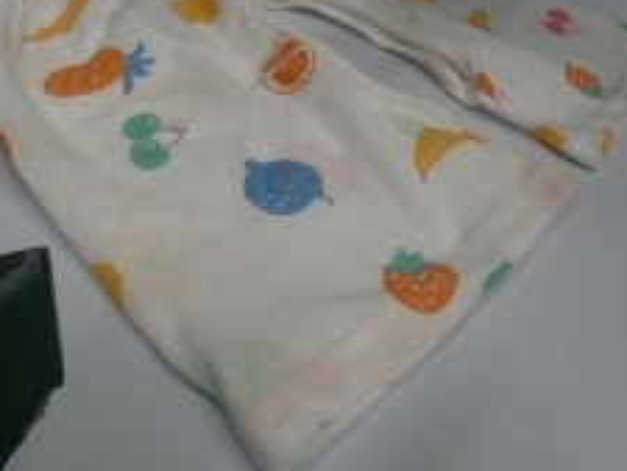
As the crow flies, the spot at pixel (190, 107) to the shorts at (268, 174) is 1.8 inches.
The offset in depth of the spot at pixel (137, 57) relative to the spot at pixel (238, 229) is 2.0 inches.
The z-distance from the camera to the spot at pixel (508, 246) is 8.0 inches.
A string stretched from the spot at pixel (508, 246) to the spot at pixel (137, 57) would measure 6.4 inches.
Of the spot at pixel (124, 235) and the shorts at (268, 174), nearest the camera position is the spot at pixel (124, 235).
